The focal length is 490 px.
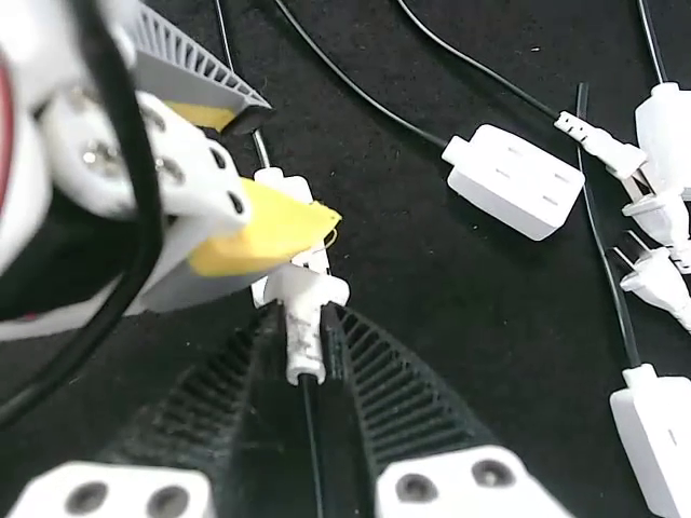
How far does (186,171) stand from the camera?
8.2 cm

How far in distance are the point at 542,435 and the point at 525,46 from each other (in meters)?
0.179

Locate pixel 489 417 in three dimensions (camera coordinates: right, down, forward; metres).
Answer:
(0.060, 0.066, 0.198)

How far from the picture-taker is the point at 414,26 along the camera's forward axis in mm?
236

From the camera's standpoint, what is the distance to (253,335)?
11.4 cm

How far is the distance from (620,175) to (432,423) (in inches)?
6.93

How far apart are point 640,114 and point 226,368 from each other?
0.230 metres

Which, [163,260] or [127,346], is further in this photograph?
[127,346]

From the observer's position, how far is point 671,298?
0.208m

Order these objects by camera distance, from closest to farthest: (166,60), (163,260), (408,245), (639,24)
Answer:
1. (163,260)
2. (166,60)
3. (408,245)
4. (639,24)

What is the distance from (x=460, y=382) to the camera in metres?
0.200

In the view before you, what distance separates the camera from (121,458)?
7.9 centimetres

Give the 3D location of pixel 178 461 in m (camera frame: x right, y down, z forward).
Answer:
(-0.026, 0.034, 0.079)

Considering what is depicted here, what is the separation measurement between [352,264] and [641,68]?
17.9 cm

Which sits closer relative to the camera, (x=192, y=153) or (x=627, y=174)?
(x=192, y=153)

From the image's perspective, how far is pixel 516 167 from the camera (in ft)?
0.662

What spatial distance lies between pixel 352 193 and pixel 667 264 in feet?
0.454

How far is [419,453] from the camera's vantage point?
8.2 centimetres

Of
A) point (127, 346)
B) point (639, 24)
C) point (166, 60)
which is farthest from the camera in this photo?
point (639, 24)

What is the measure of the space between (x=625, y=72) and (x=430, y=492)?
0.246m

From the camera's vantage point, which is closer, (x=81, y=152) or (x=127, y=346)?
(x=81, y=152)

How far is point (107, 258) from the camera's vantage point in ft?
0.264

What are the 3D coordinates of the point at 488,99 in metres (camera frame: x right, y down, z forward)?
(0.070, -0.072, 0.232)
